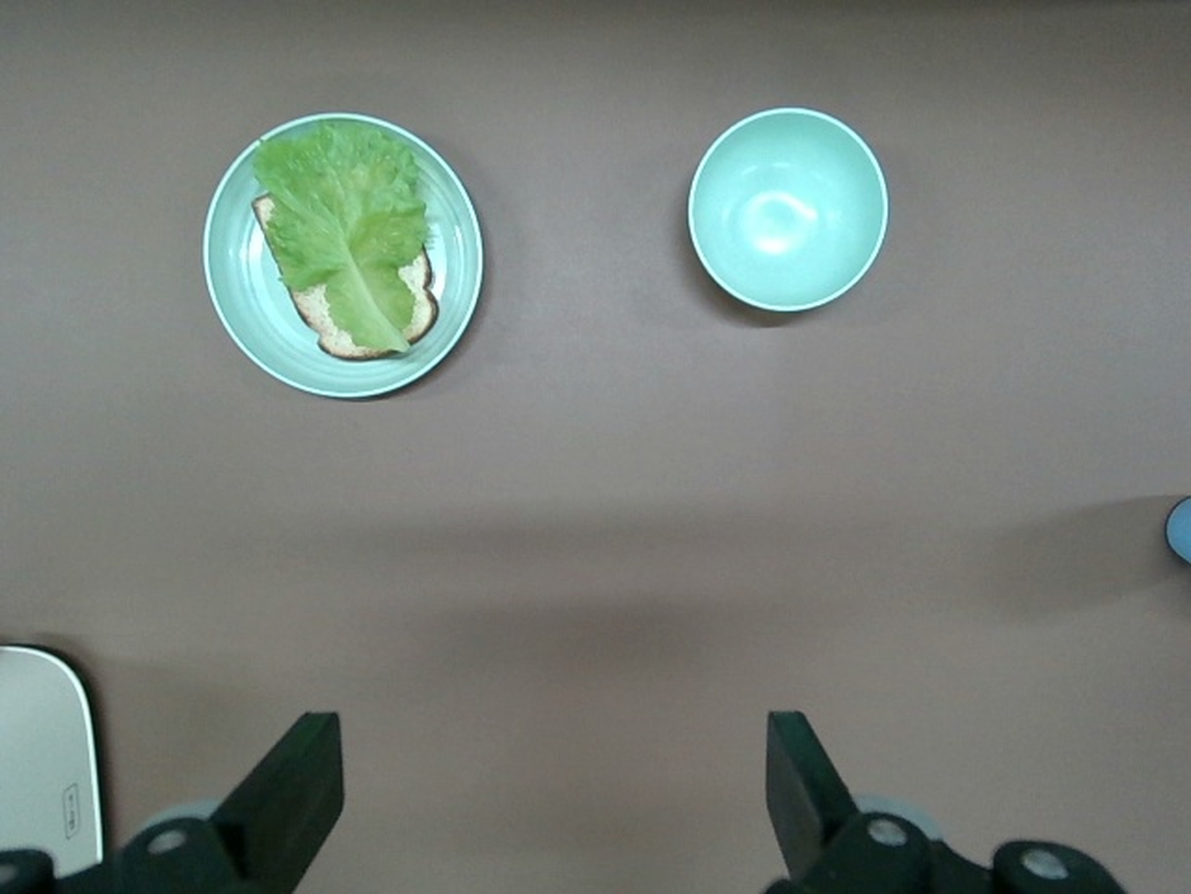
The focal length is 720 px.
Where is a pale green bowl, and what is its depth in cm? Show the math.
Location: (788, 213)
Edges: (788, 108), (788, 310)
Span in pixels = 310 - 108 = 202 px
True span: about 13.6 cm
Distance from the camera = focal length * true span / span in pixels = 720 * 13.6 / 202 = 48.5 cm
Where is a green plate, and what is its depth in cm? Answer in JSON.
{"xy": [254, 306], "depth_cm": 53.0}
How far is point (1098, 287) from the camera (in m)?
0.549
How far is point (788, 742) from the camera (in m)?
0.133
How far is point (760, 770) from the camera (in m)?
0.585
